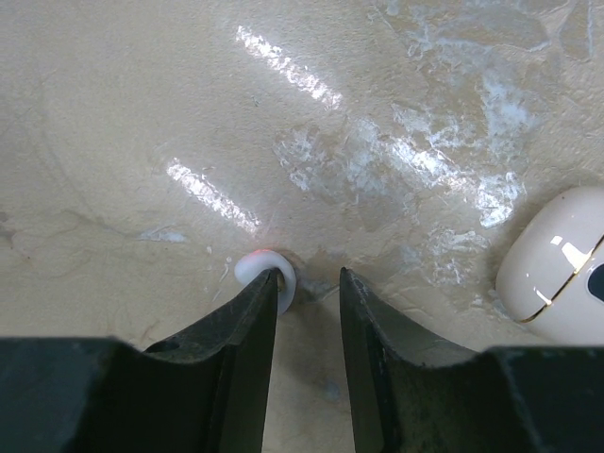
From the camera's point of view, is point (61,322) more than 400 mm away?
No.
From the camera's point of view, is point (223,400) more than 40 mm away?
Yes.
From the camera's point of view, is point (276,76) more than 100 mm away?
Yes.
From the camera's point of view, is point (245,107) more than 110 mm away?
Yes.
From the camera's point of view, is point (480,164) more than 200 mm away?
No.
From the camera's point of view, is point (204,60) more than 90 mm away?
Yes.
